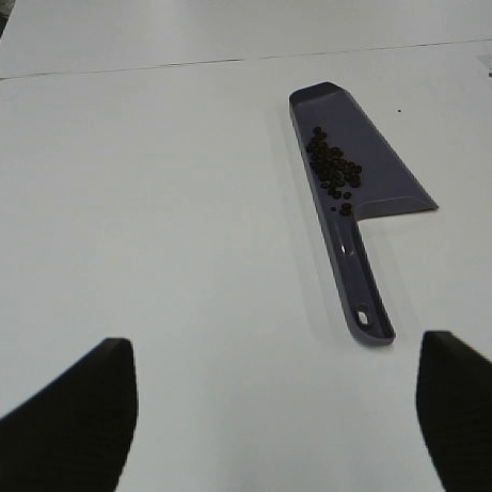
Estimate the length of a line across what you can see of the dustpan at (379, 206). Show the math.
Real size ~ 11.4 cm
Endpoints: (320, 223), (427, 194)
Size in the image = sqrt((427 - 320)**2 + (223 - 194)**2) = 111 px
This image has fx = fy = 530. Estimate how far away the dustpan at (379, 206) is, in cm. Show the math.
Distance from the camera = focal length * real size / size in the image = 530 * 11.4 / 111 = 54.4 cm
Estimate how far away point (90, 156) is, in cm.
56.1
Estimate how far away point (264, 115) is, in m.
0.607
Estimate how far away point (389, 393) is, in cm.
39.5
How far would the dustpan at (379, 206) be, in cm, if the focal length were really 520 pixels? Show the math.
Distance from the camera = focal length * real size / size in the image = 520 * 11.4 / 111 = 53.4 cm
